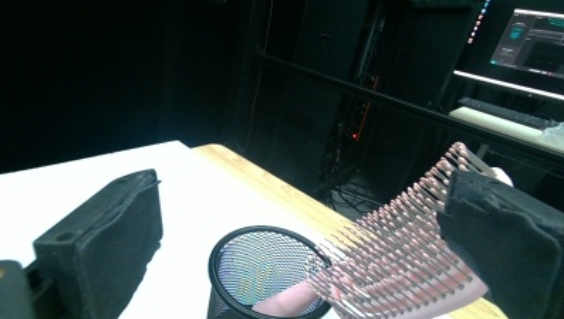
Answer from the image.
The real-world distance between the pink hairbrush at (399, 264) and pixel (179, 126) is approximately 1333mm.
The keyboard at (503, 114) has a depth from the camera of 1203mm.
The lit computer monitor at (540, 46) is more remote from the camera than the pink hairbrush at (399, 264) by 1058mm.
